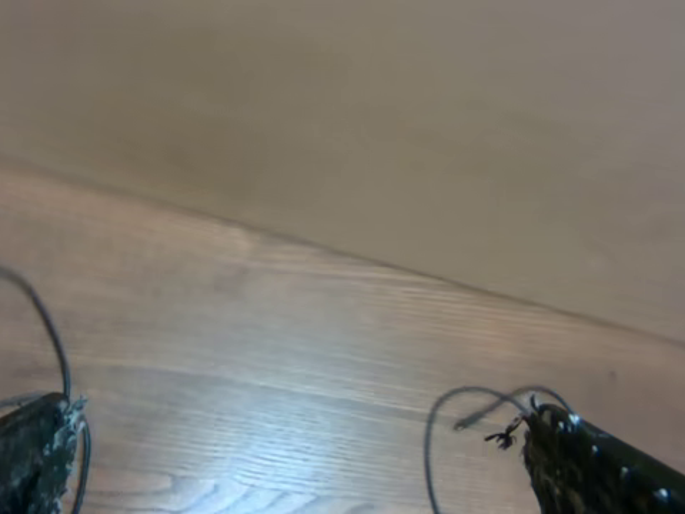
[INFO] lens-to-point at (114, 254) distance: 43.8 centimetres
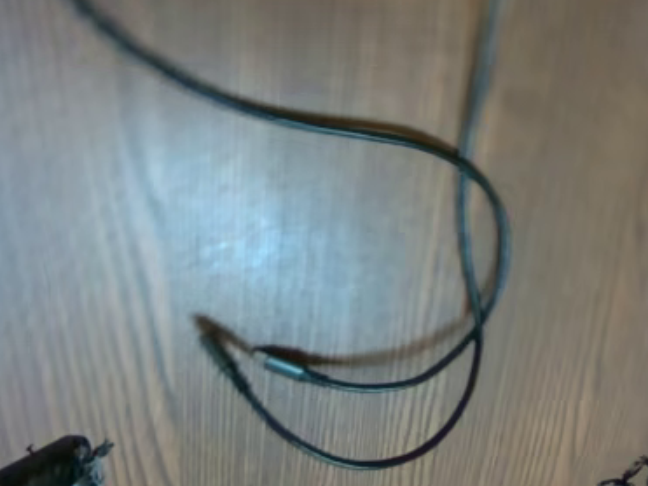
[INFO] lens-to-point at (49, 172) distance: 25.8 centimetres
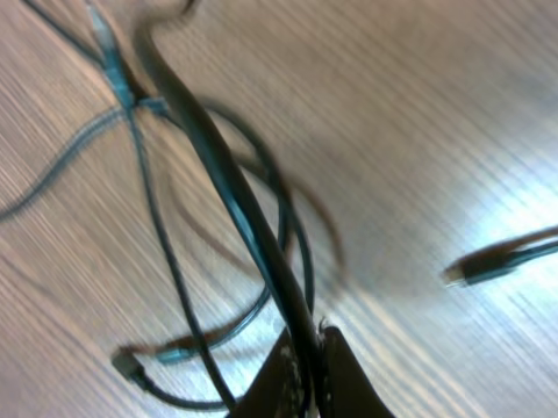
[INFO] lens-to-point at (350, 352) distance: 7.6 centimetres
